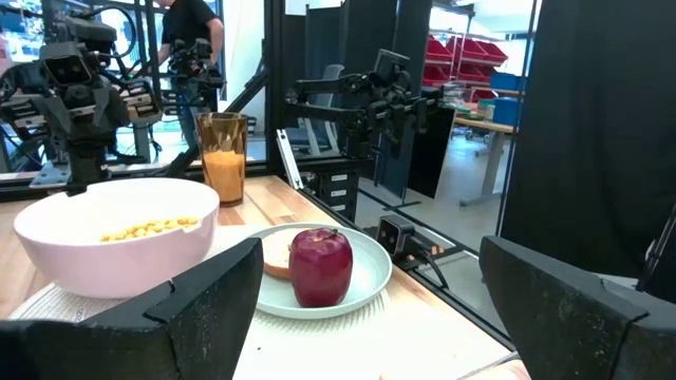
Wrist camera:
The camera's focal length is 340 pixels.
Aiming the end effector at the small pale-blue plate located at x=370, y=273 requires, in the camera image, a move down.
For the fingertips to be even with the small pale-blue plate located at x=370, y=273, the arm must advance 26.5 cm.
